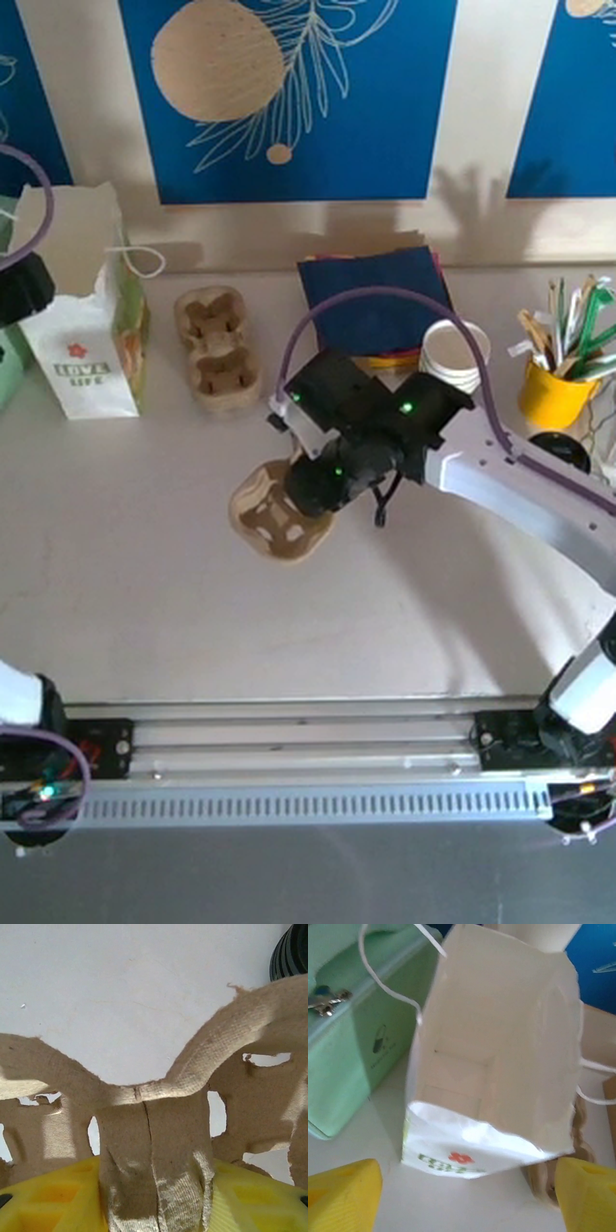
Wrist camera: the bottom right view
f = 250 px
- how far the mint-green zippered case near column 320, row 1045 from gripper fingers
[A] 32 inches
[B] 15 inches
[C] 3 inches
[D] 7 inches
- [D] 7 inches
